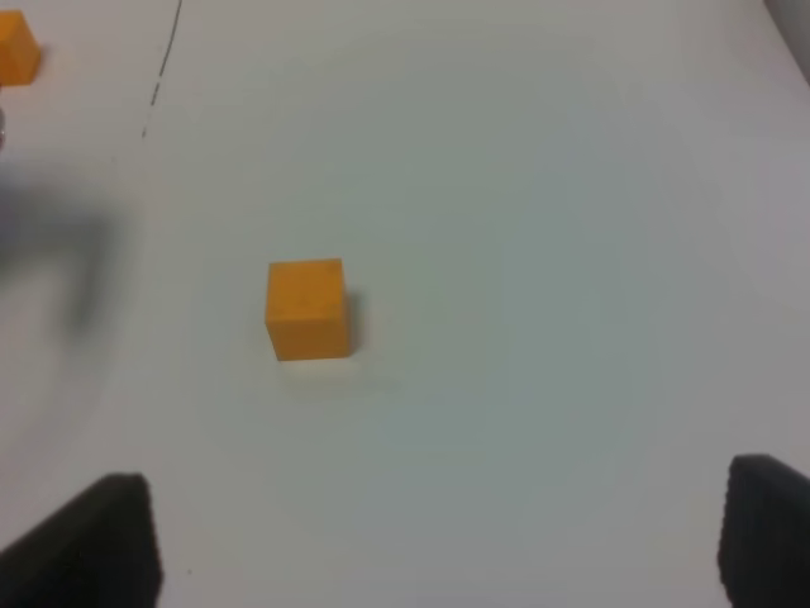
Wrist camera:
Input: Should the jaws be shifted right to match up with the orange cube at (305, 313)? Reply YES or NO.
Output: NO
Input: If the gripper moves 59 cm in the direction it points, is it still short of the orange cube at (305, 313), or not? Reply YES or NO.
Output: NO
